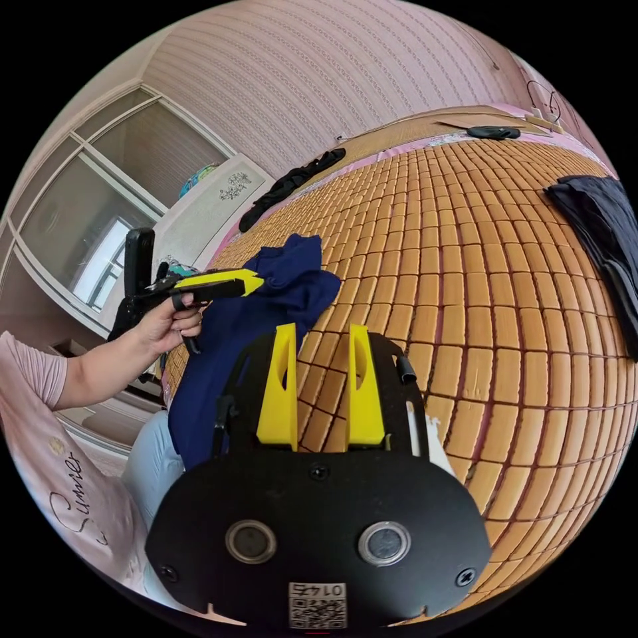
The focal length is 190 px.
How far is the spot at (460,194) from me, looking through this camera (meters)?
around 0.175 m
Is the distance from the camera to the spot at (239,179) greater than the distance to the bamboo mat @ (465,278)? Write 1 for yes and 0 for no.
1
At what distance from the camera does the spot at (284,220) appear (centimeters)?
around 54.5 cm
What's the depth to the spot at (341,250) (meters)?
around 0.262 m
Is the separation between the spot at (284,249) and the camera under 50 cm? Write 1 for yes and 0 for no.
1
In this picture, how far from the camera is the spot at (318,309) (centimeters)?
around 21.6 cm
